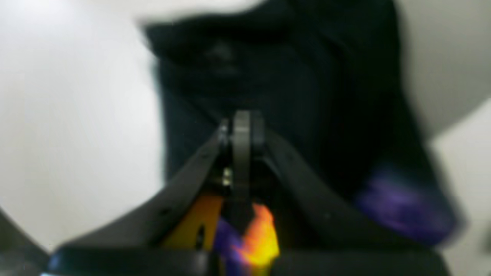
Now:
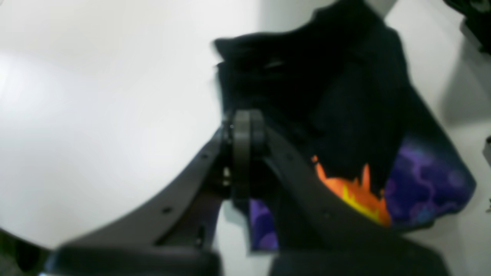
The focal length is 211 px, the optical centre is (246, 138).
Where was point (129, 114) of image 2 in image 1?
[135, 103]
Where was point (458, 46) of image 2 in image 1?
out of view
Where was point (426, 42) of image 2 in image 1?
out of view
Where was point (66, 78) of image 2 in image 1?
[69, 27]
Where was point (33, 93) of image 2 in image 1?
[28, 35]
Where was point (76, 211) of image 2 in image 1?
[54, 198]
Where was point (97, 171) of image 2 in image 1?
[85, 161]
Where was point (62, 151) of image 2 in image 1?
[50, 122]
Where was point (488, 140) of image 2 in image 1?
out of view
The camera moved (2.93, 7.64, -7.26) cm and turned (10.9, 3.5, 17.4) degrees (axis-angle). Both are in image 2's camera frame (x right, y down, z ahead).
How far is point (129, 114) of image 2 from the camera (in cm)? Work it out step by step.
Same point in image 1: (135, 103)
Lens distortion: small
With the camera's turn undone = (135, 103) rotated by (-10.9, -3.5, -17.4) degrees = (118, 180)
Shift in y = 180 − 114 = 66 px
Pixels from centre = 180 − 138 = 42 px
Depth = (focal length × move down − pixels from centre × move ahead) / shift = (211 × 7.64 − 42 × (-7.26)) / 66 = (1612.04 − (-304.92)) / 66 = 1916.96 / 66 = 29.0 cm
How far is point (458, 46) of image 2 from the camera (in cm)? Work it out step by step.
Same point in image 1: out of view, so can't triangulate
Estimated depth ≈ 24.7 cm
